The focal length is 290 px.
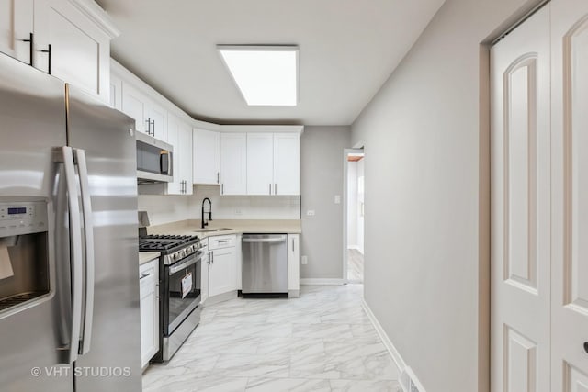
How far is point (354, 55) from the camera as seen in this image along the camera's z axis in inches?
91.3

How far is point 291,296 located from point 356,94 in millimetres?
2802

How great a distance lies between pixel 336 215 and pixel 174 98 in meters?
2.89

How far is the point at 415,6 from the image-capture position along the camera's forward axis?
172 cm

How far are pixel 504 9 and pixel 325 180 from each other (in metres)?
3.57

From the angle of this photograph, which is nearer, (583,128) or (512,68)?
(583,128)

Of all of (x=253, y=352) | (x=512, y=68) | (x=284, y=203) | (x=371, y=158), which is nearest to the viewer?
(x=512, y=68)

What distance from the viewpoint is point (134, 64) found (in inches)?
97.6

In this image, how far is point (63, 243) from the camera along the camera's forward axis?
1.05 metres

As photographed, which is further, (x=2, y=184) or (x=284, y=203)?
(x=284, y=203)

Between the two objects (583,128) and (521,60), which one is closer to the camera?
(583,128)

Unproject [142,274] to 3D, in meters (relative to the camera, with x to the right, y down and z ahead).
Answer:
(-1.15, 0.59, 2.17)

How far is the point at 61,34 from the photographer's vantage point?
1.43 metres

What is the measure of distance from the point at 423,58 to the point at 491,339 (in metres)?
1.76

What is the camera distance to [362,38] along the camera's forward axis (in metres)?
2.06

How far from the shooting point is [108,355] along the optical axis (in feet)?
4.32

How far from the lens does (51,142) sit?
1033mm

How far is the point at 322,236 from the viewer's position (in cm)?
468

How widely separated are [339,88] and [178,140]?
80.7 inches

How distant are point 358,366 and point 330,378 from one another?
302 millimetres

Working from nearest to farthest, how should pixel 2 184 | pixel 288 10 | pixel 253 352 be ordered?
1. pixel 2 184
2. pixel 288 10
3. pixel 253 352

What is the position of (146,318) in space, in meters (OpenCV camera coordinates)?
(-1.15, 0.96, 2.23)

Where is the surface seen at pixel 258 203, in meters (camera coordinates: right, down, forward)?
(-0.58, 0.12, 4.64)
